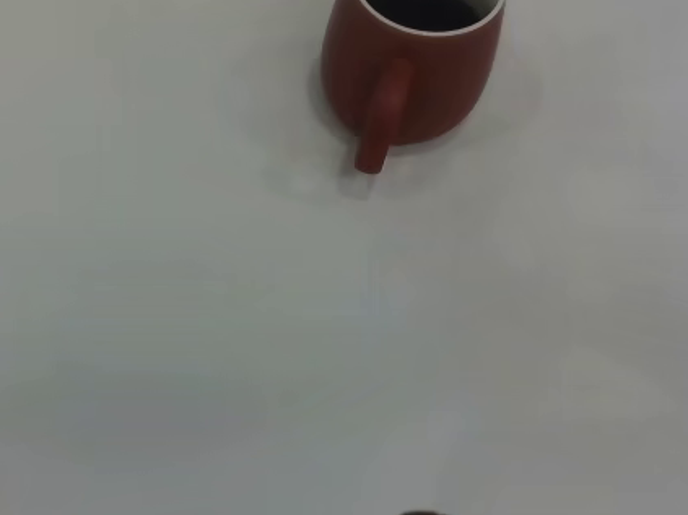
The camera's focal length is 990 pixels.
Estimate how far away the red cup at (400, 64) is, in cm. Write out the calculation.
Actual size ≈ 9.3 cm
Opposite edges: (321, 64), (492, 64)
Size in pixels = 492 - 321 = 171 px
Distance = focal length * actual size / size in pixels = 990 * 9.3 / 171 = 53.8 cm
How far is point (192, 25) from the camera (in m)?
0.62
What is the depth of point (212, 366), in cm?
52.1
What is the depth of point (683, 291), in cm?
54.2
